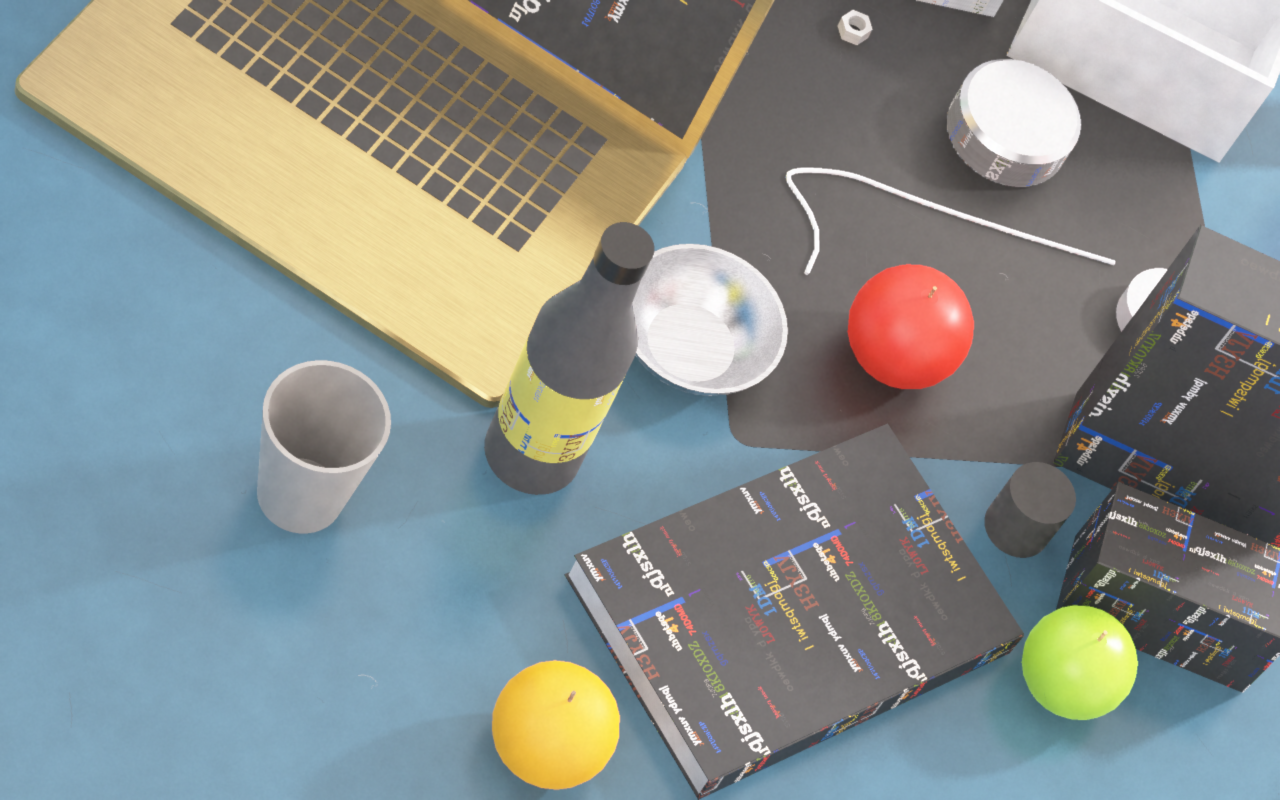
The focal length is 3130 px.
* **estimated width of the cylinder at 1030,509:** 4 cm
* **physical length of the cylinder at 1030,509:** 6 cm
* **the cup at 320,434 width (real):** 7 cm
